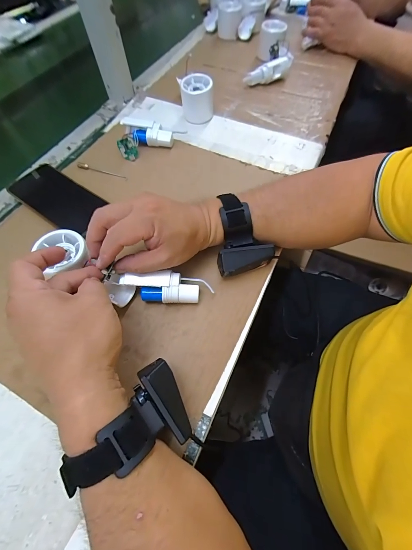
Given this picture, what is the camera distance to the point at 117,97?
0.517 meters

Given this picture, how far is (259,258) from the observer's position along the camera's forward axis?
1.007 feet

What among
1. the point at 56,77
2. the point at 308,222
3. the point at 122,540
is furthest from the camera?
the point at 56,77

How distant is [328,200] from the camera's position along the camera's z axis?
292 millimetres

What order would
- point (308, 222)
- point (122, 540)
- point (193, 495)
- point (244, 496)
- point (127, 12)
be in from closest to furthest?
point (122, 540), point (193, 495), point (308, 222), point (244, 496), point (127, 12)

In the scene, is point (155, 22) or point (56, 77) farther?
point (155, 22)

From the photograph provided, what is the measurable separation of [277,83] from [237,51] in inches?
7.14

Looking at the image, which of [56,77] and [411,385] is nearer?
[411,385]

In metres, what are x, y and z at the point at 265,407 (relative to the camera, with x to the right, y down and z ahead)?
(0.217, 0.484, 0.911)

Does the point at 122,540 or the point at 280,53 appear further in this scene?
the point at 280,53

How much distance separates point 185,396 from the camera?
10.32 inches

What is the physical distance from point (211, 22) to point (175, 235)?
0.759 m

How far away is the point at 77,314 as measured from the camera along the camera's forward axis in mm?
191

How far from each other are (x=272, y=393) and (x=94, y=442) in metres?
0.889

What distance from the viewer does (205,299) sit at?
31.2 cm

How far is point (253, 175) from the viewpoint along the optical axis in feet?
1.392

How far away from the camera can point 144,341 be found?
28.9 cm

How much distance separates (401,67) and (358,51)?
117 mm

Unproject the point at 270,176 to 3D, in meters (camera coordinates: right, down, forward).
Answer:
(0.107, -0.164, 0.416)

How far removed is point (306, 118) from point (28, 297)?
55.1cm

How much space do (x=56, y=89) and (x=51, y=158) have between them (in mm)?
378

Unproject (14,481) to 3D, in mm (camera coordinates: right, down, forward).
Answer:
(-176, 190, 230)

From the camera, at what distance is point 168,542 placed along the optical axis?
161mm
